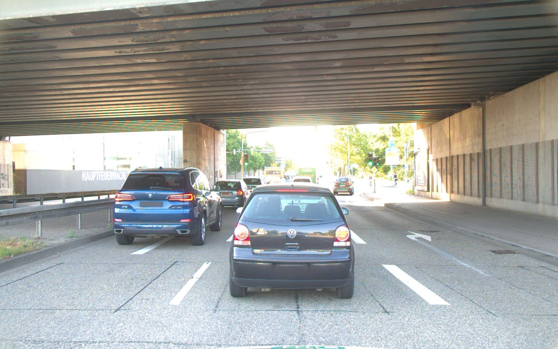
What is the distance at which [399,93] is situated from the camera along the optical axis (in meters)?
21.4

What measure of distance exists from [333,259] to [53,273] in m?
4.86

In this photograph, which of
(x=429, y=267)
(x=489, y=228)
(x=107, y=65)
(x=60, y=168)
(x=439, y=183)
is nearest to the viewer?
(x=429, y=267)

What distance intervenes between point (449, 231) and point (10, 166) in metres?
40.0

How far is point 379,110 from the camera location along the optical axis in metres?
28.1

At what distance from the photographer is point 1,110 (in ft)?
83.6

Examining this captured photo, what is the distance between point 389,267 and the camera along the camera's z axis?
8.26 meters

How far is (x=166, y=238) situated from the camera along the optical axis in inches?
392

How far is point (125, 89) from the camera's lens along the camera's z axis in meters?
19.5

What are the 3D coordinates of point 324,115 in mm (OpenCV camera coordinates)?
(2608, -3369, 29683)

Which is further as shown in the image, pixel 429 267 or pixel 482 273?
pixel 429 267

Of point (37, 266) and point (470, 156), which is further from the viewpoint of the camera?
point (470, 156)

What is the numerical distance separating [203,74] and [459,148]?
15.0 metres

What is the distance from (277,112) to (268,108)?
3.68 metres

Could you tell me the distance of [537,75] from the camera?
59.3 feet

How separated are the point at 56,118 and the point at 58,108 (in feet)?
15.9

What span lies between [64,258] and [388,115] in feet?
78.7

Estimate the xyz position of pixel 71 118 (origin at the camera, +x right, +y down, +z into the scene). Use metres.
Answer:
(-13.14, -3.12, 29.14)

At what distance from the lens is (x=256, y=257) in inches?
218

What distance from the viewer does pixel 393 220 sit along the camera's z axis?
57.6 feet

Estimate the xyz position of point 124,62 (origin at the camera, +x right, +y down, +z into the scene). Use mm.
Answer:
(-5047, -3309, 14883)

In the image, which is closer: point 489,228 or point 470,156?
point 489,228

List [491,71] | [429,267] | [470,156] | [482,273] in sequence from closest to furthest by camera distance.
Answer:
[482,273], [429,267], [491,71], [470,156]
